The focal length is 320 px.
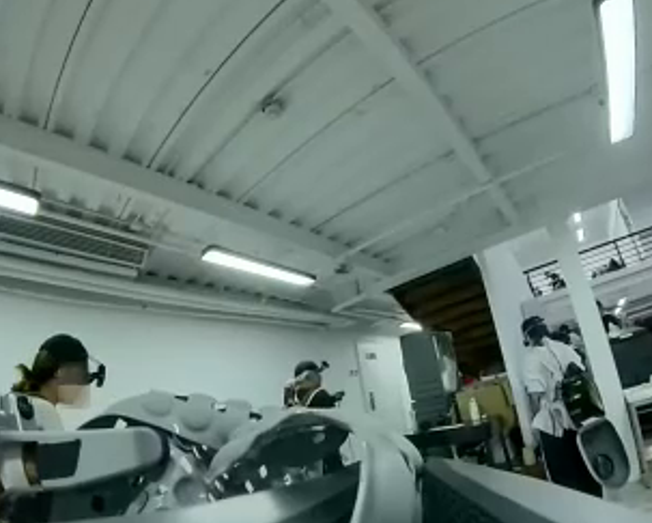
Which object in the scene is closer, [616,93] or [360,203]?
[616,93]

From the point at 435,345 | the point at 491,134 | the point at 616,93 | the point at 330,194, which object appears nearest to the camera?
the point at 616,93

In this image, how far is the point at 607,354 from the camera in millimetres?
1957

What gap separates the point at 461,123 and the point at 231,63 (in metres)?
1.426

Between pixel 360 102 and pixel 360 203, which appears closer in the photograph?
pixel 360 102

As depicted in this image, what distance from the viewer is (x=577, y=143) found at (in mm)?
2036

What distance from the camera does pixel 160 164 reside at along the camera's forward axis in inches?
85.50

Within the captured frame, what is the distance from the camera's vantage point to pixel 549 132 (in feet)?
6.490

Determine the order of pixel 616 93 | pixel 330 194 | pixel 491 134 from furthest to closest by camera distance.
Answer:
pixel 330 194 > pixel 491 134 > pixel 616 93

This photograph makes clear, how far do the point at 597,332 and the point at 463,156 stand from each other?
6.276 ft

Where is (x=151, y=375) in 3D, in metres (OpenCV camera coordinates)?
(-1.811, 1.084, 3.167)

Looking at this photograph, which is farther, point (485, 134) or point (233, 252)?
point (233, 252)

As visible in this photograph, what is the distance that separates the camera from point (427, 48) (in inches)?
59.57

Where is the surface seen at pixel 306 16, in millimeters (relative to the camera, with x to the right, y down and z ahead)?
(-148, -1127, 1381)

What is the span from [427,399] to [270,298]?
2353 millimetres

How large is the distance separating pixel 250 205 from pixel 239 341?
77.16 inches

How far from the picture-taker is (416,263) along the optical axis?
11.739 feet

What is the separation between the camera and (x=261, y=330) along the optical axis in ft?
13.933

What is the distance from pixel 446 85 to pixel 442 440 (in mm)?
2844

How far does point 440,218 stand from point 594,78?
1.834 metres

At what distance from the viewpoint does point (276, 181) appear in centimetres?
246.2

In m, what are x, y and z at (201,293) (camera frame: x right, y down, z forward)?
(-1.317, 0.316, 3.479)

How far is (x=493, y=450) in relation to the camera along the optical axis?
7.883ft
